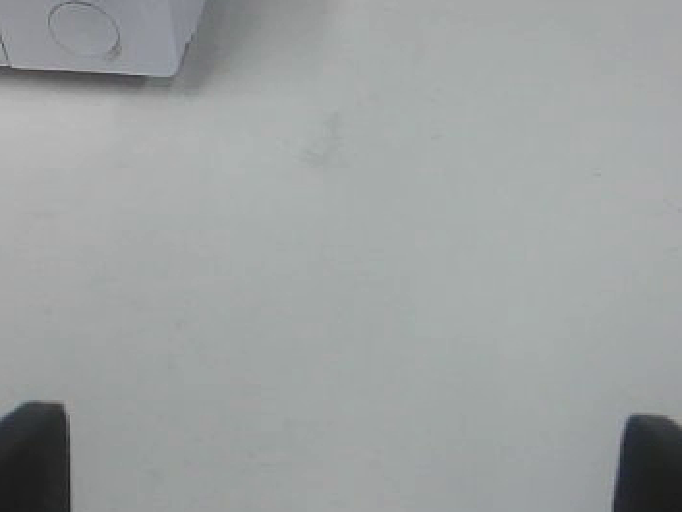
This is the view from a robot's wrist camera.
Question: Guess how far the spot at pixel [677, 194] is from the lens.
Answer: Roughly 491 millimetres

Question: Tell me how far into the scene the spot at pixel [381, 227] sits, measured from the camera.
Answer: Roughly 473 millimetres

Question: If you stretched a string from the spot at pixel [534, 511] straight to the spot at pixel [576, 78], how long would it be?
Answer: Roughly 273 millimetres

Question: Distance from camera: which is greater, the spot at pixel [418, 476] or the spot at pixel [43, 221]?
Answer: The spot at pixel [43, 221]

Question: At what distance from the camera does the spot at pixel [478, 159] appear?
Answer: Roughly 505 millimetres

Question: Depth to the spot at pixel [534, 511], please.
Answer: Roughly 376 millimetres

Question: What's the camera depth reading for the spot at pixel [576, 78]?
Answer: Roughly 551 millimetres

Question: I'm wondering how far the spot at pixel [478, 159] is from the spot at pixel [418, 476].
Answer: Roughly 187 millimetres

